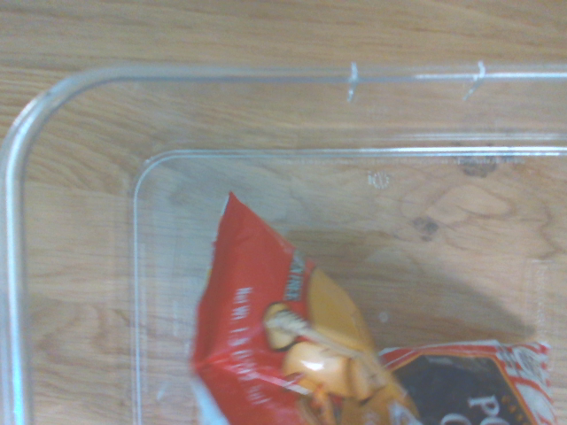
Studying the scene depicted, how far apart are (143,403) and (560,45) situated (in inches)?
10.02

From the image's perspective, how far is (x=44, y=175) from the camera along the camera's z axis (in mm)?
250

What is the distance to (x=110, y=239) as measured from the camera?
0.826 feet

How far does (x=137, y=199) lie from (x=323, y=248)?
90 mm

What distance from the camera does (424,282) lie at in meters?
0.250

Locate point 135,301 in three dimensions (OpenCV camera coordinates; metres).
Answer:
(-0.069, 0.041, 0.252)

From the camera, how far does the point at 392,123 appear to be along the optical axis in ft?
0.817

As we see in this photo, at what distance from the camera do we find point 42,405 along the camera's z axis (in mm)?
254

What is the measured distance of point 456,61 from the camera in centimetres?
24.9

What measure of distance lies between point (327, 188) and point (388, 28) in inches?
3.06

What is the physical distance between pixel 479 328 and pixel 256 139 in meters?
0.135

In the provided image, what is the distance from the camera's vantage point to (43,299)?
0.825 feet

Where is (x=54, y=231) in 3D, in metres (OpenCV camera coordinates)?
(-0.106, 0.008, 0.251)

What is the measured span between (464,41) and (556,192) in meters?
0.082

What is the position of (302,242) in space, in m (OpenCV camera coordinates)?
(0.009, 0.013, 0.250)

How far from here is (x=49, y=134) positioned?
0.249 m

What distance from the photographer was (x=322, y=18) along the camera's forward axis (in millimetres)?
247

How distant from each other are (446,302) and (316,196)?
7.8 centimetres
